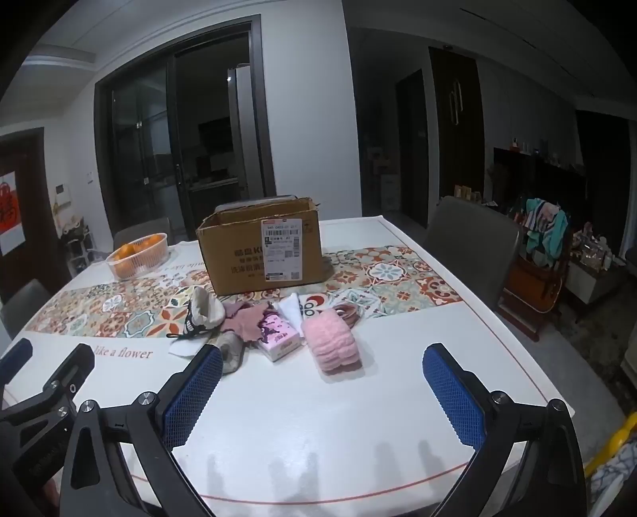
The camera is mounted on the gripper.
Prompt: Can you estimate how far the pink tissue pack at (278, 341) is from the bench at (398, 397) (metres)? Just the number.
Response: 0.170

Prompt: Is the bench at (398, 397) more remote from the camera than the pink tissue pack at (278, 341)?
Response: no

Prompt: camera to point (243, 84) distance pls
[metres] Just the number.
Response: 1.343

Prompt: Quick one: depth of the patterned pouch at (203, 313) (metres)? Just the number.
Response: 0.334

